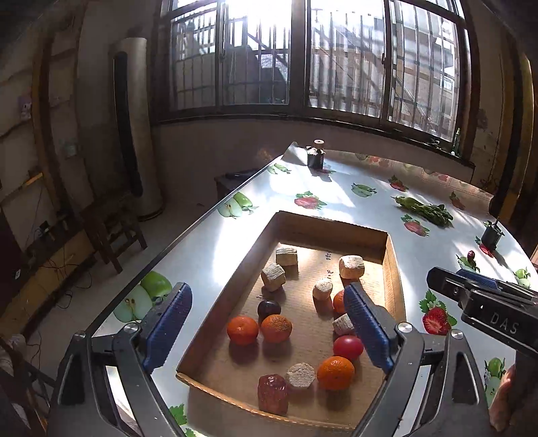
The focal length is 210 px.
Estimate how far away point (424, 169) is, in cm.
56.2
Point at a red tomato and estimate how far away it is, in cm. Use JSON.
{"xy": [348, 347], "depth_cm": 16.8}
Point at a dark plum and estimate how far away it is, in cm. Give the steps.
Location: (269, 308)
Endpoints: (257, 313), (278, 304)
Size in pixels = √((278 - 257)² + (313 - 304)²) = 23 px
Physical size ≈ 2.6 cm
Depth = focal length × physical size / size in pixels = 210 × 2.6 / 23 = 23.7 cm
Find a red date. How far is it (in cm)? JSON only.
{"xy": [273, 393], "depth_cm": 13.5}
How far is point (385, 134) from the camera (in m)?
1.06
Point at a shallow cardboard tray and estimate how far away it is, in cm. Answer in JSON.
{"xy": [393, 265], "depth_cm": 25.7}
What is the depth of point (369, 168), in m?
0.65
